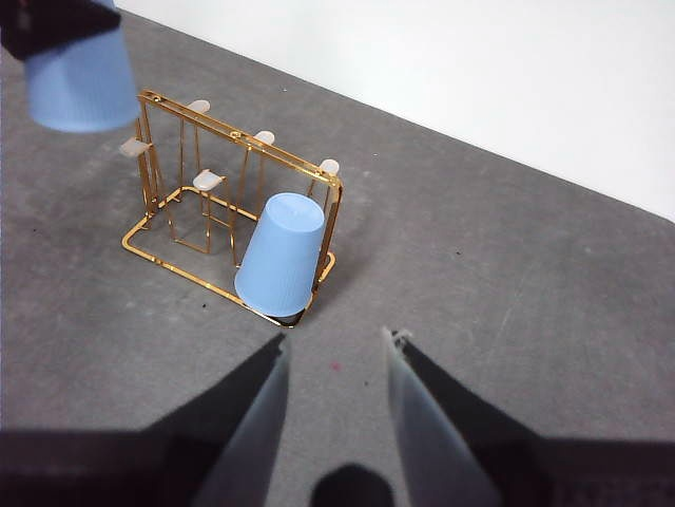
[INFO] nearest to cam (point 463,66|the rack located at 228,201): the rack located at 228,201
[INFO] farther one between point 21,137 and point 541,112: point 541,112
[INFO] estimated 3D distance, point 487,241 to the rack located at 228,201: 367 mm
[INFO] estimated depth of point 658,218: 822 mm
